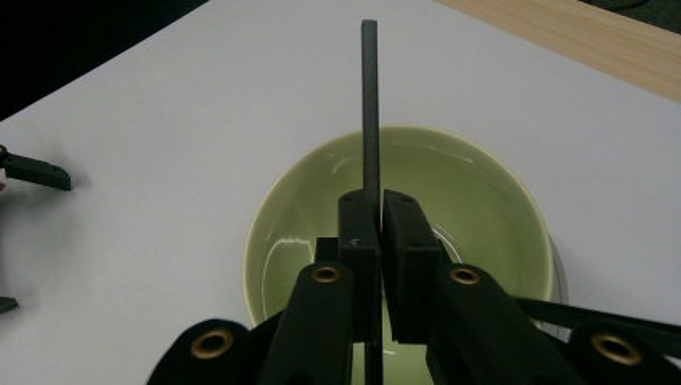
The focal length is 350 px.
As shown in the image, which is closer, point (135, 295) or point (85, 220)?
point (135, 295)

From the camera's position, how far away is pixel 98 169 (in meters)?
0.290

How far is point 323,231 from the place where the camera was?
19.3cm

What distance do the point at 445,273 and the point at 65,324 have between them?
262 millimetres

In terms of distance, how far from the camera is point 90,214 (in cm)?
26.8

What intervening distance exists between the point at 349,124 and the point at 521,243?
0.527 ft

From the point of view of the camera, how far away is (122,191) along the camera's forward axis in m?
0.273

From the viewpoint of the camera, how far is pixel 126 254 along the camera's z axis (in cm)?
24.3

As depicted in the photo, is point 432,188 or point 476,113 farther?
point 476,113

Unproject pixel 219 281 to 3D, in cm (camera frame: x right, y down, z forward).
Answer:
(-7.6, 5.7, 22.0)

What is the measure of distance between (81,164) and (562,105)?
1.263ft

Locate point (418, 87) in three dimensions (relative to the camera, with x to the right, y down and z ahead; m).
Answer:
(0.062, -0.083, 0.276)

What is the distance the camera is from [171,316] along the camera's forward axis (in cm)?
21.4

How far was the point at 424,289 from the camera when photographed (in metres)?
0.073

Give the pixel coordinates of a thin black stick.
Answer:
[370,103]

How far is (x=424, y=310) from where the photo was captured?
7.4 centimetres

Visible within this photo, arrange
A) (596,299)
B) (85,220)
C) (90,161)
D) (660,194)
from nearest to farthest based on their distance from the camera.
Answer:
(596,299) → (660,194) → (85,220) → (90,161)

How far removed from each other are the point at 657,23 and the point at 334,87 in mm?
1570
